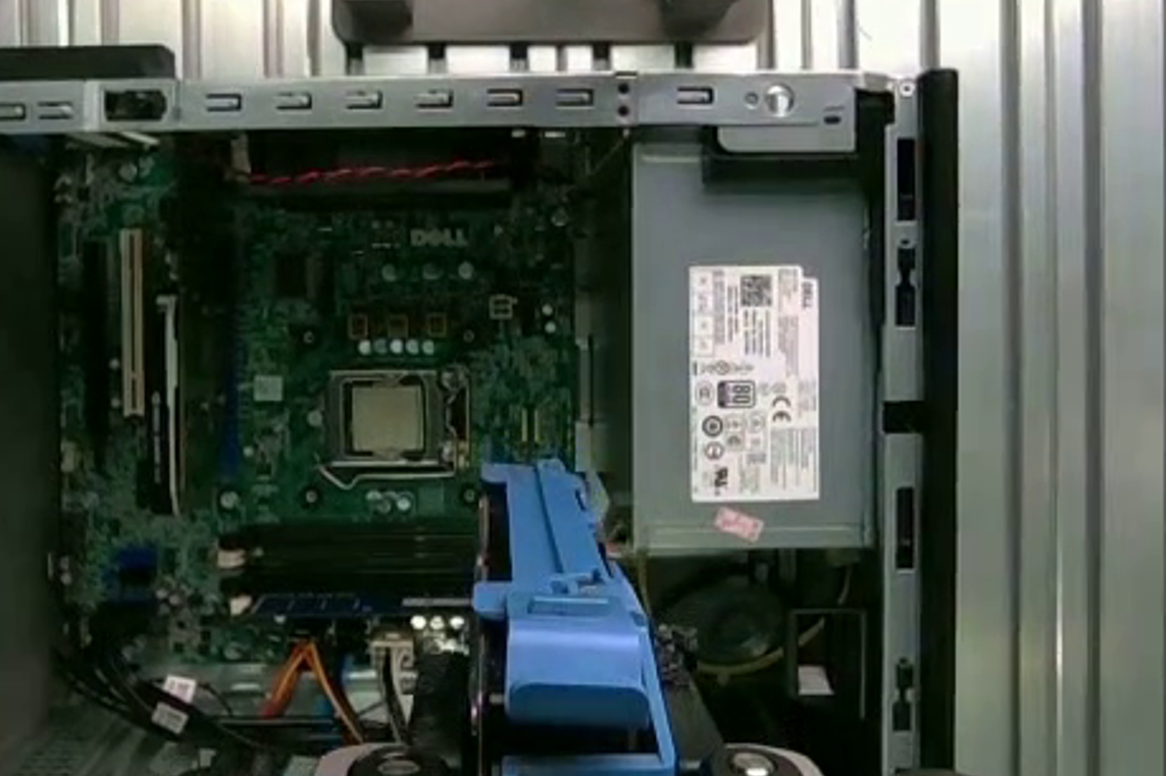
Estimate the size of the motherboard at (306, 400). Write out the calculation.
True size ≈ 24.0 cm
Opposite edges: (62, 400), (574, 400)
Size in the image = 574 - 62 = 512 px
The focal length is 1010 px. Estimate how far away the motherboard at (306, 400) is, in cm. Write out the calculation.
Depth = focal length · true size / size in the image = 1010 · 24.0 / 512 = 47.3 cm
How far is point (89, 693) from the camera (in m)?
0.424
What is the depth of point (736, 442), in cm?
33.0
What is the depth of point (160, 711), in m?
0.405
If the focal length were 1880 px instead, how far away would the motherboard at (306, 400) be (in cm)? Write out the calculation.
Depth = focal length · true size / size in the image = 1880 · 24.0 / 512 = 88.1 cm
